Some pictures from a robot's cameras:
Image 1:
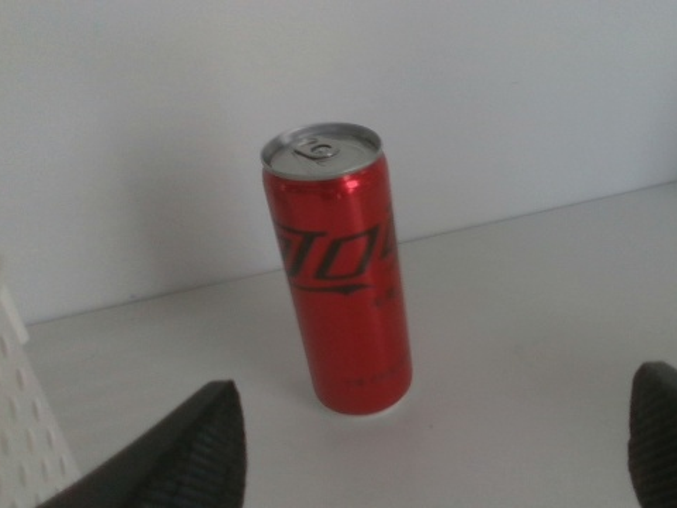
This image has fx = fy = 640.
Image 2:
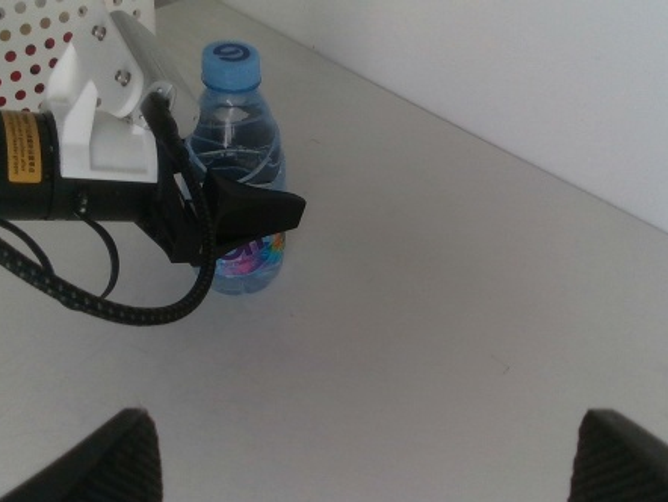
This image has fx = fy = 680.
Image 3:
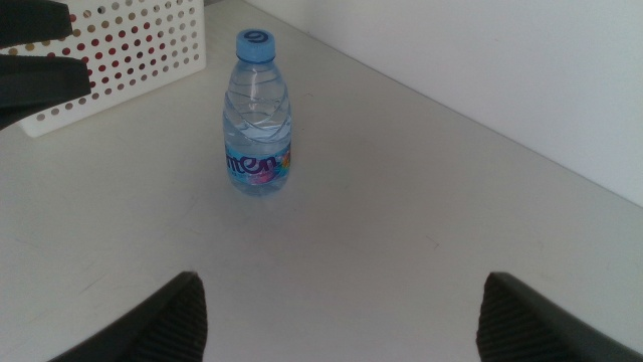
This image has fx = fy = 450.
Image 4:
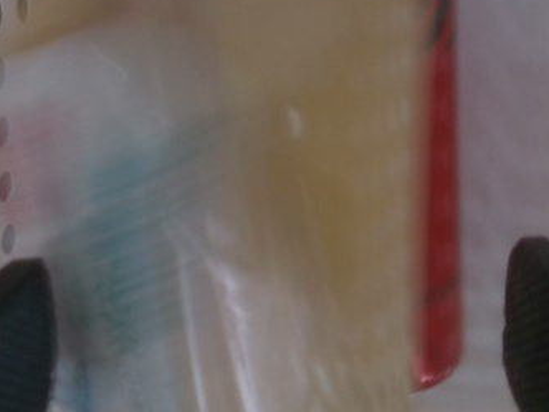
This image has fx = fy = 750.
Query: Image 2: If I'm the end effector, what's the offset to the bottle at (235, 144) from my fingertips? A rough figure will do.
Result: left: 6 cm; up: 1 cm; forward: 29 cm
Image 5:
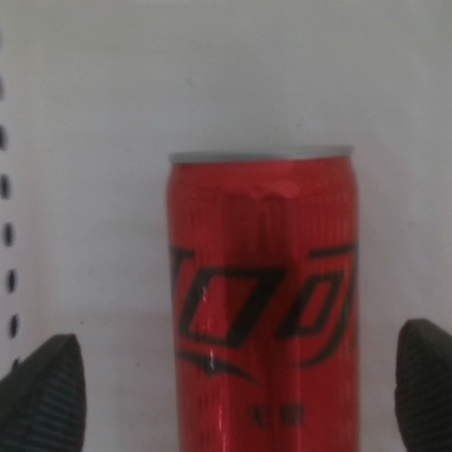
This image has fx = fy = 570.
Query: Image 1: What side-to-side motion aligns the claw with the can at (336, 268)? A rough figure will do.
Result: left: 4 cm
